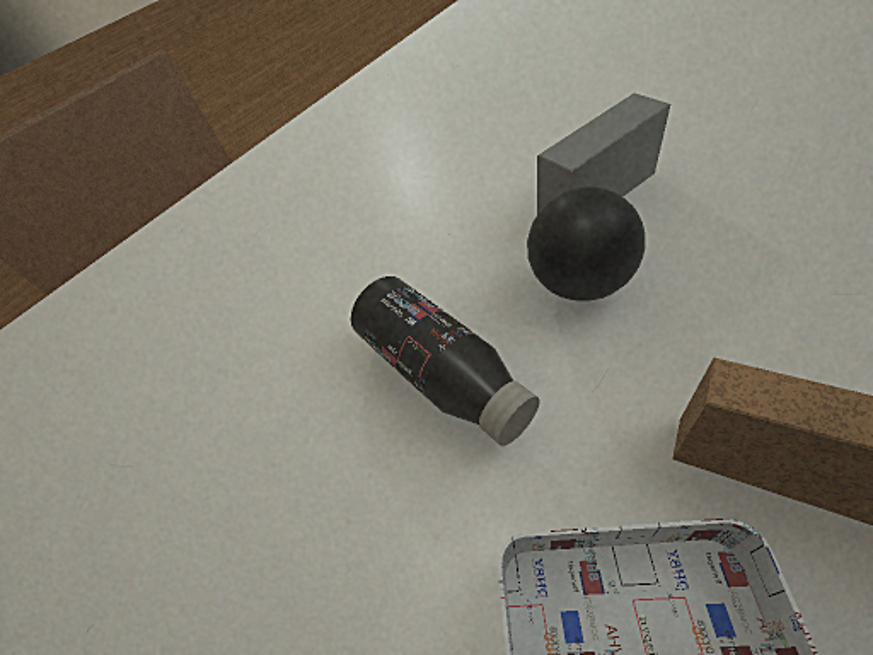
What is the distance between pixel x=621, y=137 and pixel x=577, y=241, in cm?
about 10.5cm
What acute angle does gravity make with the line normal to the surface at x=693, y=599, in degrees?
about 0°
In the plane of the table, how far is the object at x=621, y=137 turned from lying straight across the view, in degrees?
about 38°
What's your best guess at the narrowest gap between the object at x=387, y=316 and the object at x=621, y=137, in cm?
about 11.5cm
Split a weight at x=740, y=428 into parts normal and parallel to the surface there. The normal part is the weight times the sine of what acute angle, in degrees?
about 0°
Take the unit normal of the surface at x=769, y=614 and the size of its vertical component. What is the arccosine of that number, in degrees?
about 89°
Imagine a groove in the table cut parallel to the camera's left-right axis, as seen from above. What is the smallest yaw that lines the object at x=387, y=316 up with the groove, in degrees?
about 48°
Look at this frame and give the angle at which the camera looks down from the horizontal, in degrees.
about 51°
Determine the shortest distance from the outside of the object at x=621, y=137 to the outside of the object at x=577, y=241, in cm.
about 1.1cm
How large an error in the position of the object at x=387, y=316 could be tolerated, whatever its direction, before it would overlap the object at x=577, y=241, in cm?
about 5.3cm
